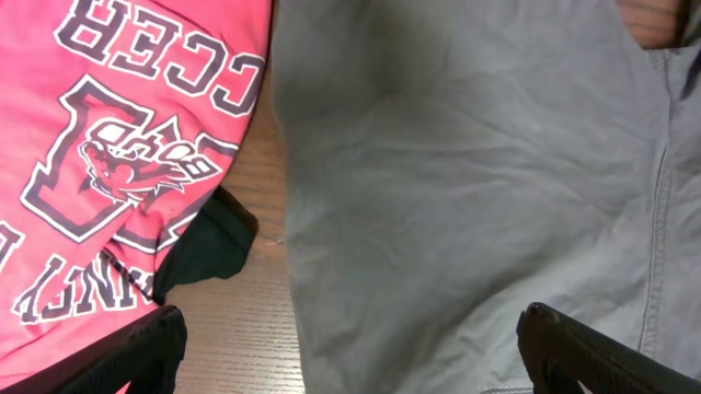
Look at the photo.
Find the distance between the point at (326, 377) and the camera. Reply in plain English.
The estimated depth of the point at (326, 377) from the camera is 259 mm.

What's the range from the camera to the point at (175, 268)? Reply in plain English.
The camera is separated from the point at (175, 268) by 248 mm.

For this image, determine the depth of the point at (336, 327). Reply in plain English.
From the viewpoint of this photo, the point at (336, 327) is 262 mm away.

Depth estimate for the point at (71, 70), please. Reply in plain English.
The range from the camera to the point at (71, 70) is 241 mm.

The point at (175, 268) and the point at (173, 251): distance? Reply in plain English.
distance from the point at (175, 268) to the point at (173, 251) is roughly 13 mm

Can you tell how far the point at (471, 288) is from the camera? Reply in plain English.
The camera sees the point at (471, 288) at a depth of 267 mm.

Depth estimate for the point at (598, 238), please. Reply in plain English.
From the viewpoint of this photo, the point at (598, 238) is 272 mm away.

